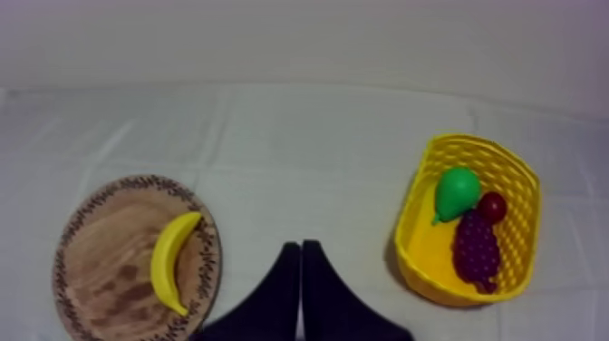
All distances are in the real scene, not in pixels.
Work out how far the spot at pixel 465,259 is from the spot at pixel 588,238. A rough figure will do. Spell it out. twenty-eight centimetres
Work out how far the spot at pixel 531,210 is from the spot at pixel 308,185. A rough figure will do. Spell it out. thirty-three centimetres
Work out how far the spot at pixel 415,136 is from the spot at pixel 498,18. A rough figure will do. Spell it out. twenty-six centimetres
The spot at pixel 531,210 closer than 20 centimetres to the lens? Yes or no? no
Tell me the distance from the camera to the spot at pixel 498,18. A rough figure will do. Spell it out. forty-nine centimetres
